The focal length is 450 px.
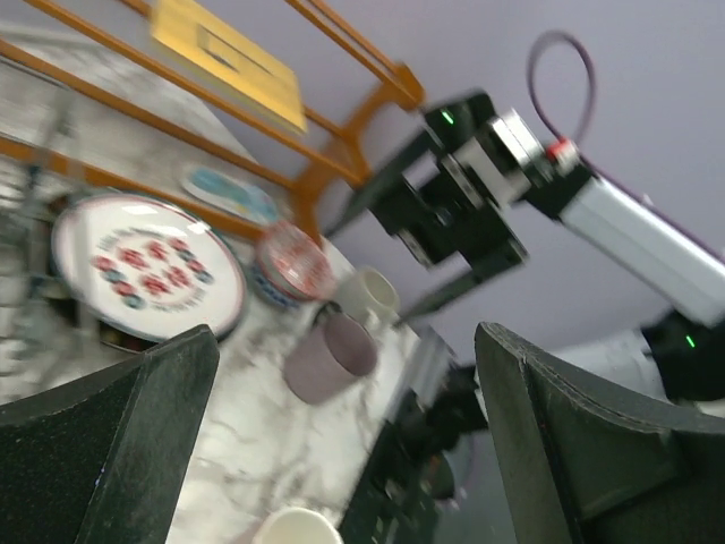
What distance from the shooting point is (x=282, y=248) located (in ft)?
2.028

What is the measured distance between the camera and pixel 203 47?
0.545 m

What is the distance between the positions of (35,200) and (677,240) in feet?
1.837

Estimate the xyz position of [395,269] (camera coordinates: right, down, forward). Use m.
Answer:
(0.056, -0.017, 0.856)

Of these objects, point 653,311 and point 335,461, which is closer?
point 335,461

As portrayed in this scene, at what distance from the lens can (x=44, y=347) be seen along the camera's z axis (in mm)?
374

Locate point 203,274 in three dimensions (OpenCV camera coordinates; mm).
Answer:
(-190, -4, 515)

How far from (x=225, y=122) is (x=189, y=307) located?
0.475 metres

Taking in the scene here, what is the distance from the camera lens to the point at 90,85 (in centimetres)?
58.2

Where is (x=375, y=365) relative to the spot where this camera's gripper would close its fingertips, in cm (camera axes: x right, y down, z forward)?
(1.8, 8.9, 39.7)

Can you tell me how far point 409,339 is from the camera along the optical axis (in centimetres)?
81.9

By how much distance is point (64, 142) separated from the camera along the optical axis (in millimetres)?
524

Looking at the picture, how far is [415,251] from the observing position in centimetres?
42.4

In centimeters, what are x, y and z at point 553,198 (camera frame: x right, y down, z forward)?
(17.7, -7.5, 41.8)

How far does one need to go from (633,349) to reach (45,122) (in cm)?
72.1

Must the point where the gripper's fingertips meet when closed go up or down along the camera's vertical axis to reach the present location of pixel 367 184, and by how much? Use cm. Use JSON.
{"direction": "up", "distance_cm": 10.0}

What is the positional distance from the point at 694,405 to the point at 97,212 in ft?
2.104

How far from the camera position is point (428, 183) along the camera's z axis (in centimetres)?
39.5

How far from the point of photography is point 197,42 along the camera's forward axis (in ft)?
1.768

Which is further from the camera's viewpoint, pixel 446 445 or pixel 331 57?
pixel 331 57

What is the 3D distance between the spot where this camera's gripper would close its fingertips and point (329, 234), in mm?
234

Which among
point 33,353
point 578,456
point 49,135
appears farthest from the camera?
point 49,135

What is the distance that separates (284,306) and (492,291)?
1.372ft

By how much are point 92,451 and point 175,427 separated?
0.116 feet

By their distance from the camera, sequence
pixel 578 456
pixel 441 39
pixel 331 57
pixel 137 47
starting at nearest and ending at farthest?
pixel 578 456 → pixel 137 47 → pixel 441 39 → pixel 331 57

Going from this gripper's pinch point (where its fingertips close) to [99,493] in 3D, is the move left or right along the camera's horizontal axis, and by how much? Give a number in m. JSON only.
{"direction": "left", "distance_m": 0.043}

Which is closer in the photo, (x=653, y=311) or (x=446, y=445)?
(x=446, y=445)
